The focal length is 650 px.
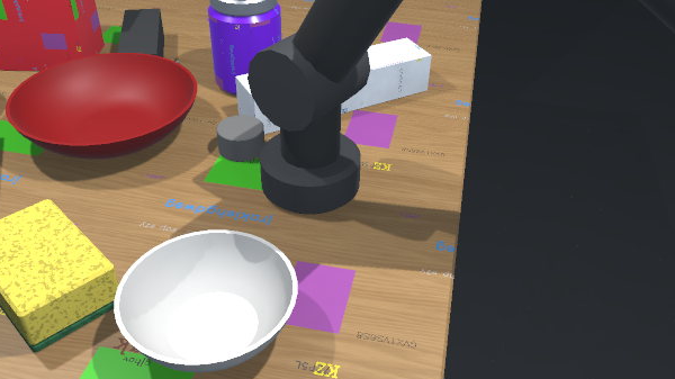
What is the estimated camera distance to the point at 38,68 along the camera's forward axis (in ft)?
2.236

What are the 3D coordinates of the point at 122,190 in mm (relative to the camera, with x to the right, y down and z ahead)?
(-175, 1, 533)

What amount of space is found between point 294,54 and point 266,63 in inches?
0.96

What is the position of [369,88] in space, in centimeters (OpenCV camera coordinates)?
(3.1, -9.9, 63.0)

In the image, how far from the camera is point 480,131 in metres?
1.892

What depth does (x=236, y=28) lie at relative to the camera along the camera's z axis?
1.975 ft

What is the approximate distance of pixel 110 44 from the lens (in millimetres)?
737

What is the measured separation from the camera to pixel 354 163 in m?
0.512

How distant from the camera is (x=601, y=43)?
7.793 feet

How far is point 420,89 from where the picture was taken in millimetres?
665

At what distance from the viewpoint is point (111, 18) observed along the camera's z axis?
0.791m

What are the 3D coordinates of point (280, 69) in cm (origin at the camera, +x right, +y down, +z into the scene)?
(-3.9, -8.2, 44.5)

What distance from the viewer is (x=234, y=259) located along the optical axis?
1.460ft
